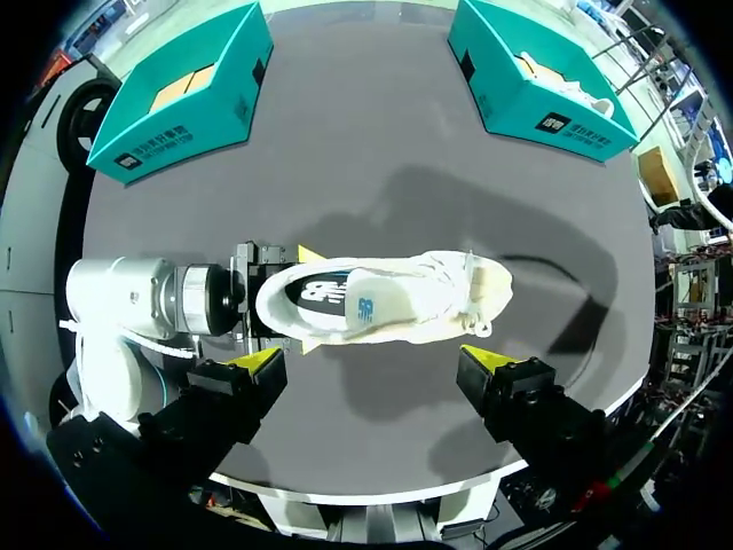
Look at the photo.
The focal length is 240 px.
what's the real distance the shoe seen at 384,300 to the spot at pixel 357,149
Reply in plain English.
A straight line from the shoe seen at 384,300 to the spot at pixel 357,149 would be 22.7 centimetres long.

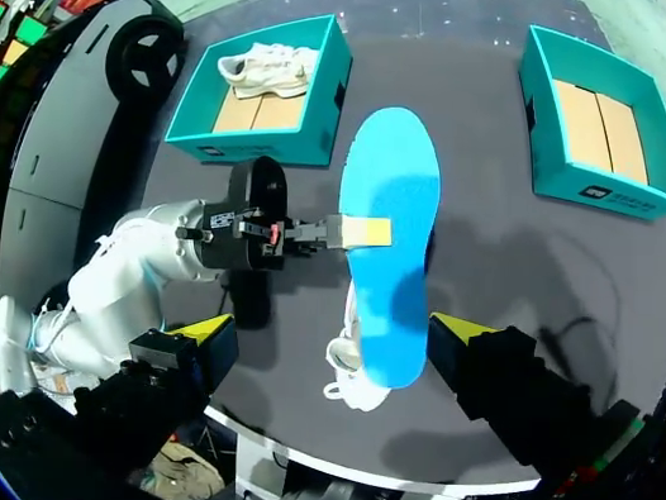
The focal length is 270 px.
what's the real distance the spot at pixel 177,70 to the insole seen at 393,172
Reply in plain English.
A straight line from the spot at pixel 177,70 to the insole seen at 393,172 would be 303.3 centimetres long.

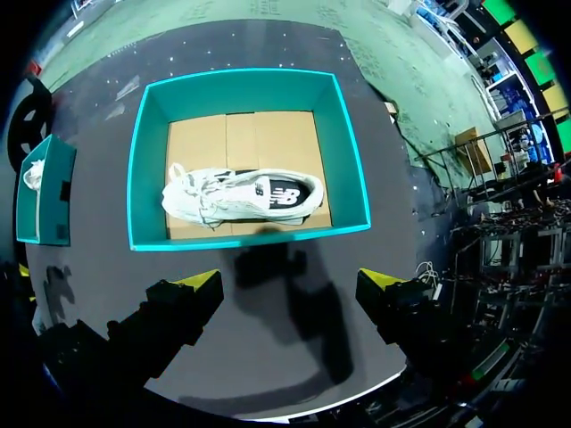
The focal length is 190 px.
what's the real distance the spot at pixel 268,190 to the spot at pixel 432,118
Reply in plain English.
A straight line from the spot at pixel 268,190 to the spot at pixel 432,118 would be 253.4 centimetres long.

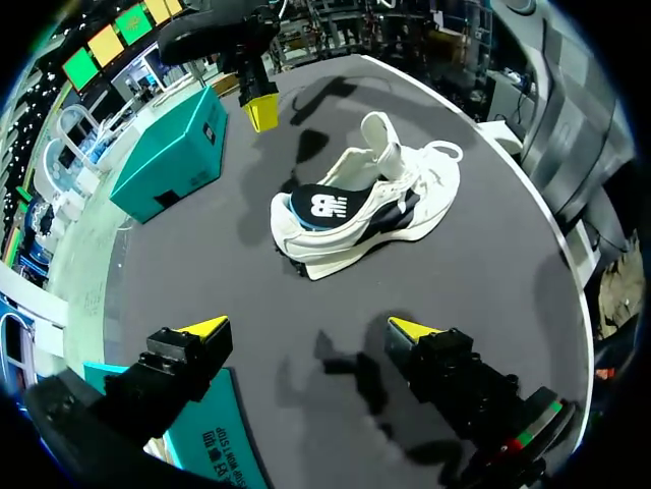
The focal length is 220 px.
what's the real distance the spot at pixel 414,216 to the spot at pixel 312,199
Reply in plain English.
A straight line from the spot at pixel 414,216 to the spot at pixel 312,199 would be 13.1 centimetres long.

